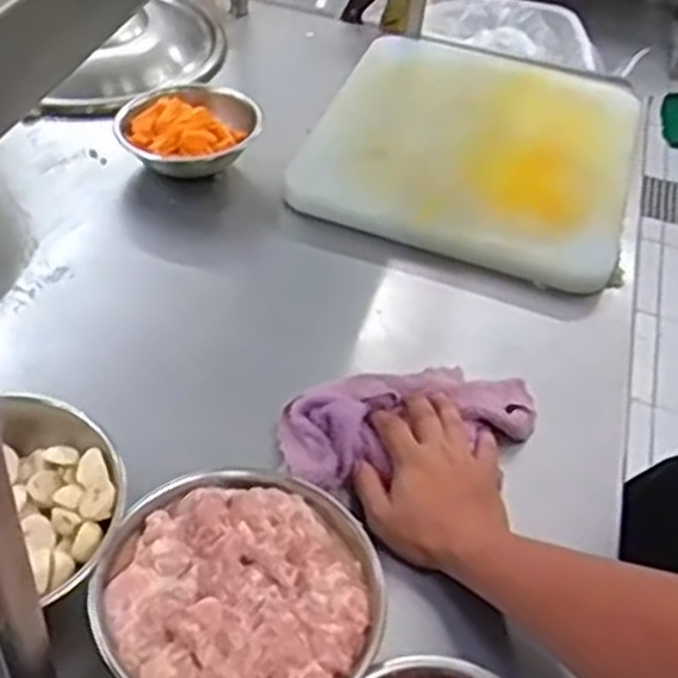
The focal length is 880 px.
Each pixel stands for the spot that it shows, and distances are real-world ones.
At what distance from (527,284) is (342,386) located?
0.269 meters

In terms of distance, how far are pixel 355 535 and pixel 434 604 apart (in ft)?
0.320

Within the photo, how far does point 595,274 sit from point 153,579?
22.60 inches

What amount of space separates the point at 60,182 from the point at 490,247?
0.476 meters

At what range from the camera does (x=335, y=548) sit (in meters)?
0.585

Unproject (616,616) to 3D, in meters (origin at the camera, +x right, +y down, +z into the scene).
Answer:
(0.151, 0.152, 0.501)

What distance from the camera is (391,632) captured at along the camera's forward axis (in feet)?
2.097

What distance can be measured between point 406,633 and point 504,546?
0.098m

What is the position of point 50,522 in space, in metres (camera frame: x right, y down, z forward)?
(-0.190, 0.121, 0.576)

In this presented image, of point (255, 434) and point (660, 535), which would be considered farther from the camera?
point (660, 535)

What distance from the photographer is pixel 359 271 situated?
2.914 feet

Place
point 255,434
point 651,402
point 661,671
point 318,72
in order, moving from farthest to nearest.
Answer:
point 651,402 → point 318,72 → point 255,434 → point 661,671

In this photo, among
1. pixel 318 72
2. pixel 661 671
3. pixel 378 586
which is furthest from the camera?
pixel 318 72

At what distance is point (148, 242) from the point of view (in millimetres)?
877

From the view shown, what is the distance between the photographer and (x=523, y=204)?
1008 mm

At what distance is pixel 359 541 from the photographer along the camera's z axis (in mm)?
584

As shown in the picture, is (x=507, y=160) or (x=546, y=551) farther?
(x=507, y=160)

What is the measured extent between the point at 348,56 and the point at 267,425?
0.772 metres

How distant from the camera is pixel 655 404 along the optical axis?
6.904 feet

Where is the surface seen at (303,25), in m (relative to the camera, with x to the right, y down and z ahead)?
(-0.052, -0.459, 1.268)

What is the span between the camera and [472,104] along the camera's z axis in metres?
1.055

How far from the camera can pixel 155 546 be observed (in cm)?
55.4

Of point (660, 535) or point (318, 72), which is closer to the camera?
point (660, 535)
